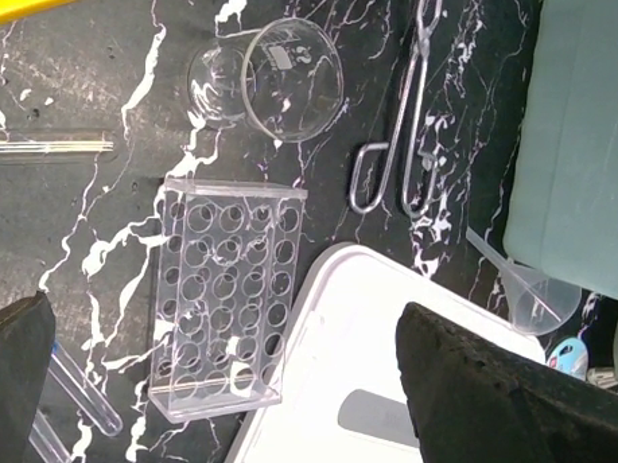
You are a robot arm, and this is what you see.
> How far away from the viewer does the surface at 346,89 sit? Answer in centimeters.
38.6 centimeters.
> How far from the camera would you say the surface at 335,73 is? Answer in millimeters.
368 millimeters.
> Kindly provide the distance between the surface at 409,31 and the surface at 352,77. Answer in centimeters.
5.8 centimeters.
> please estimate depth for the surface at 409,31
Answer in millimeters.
408 millimeters.
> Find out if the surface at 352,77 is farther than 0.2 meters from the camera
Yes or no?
Yes.
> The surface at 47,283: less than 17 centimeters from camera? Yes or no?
No.
